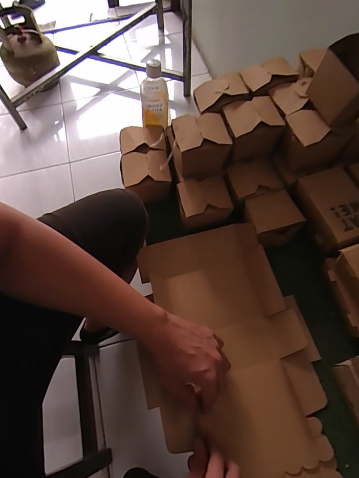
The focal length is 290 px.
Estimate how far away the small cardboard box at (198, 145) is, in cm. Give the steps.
Opposite edges: (201, 114), (201, 177)
True span ≈ 12.5 cm
Apparent span = 177 − 114 = 63 px
Depth = focal length × true span / apparent span = 290 × 12.5 / 63 = 57.5 cm
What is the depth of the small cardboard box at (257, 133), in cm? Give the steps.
Opposite edges: (253, 97), (263, 157)
True span ≈ 12.1 cm
Apparent span = √((263 − 253)² + (157 − 97)²) = 61 px
Depth = focal length × true span / apparent span = 290 × 12.1 / 61 = 57.5 cm
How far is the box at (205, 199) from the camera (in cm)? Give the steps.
Opposite edges: (179, 208), (230, 198)
True span ≈ 10.7 cm
Apparent span = √((230 − 179)² + (208 − 198)²) = 52 px
Depth = focal length × true span / apparent span = 290 × 10.7 / 52 = 59.7 cm
